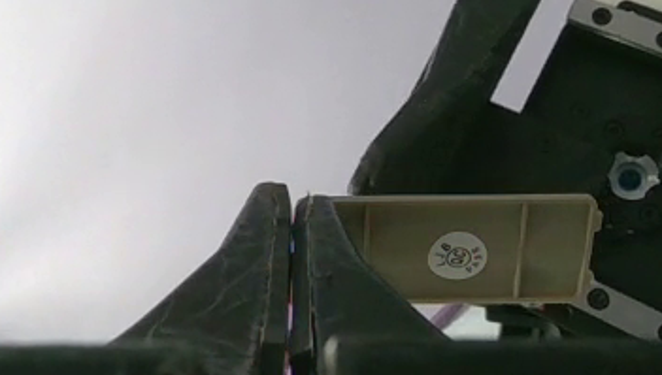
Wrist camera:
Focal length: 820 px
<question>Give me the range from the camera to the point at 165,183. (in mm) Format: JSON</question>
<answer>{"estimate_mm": 834}</answer>
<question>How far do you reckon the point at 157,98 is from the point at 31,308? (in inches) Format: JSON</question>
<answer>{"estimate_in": 11.2}</answer>
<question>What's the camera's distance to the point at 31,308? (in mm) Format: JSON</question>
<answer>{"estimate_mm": 901}</answer>
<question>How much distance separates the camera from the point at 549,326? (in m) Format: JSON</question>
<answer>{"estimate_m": 0.242}</answer>
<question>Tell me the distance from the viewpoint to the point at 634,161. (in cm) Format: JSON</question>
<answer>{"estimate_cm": 23.7}</answer>
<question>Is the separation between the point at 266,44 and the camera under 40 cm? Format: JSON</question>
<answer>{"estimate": false}</answer>
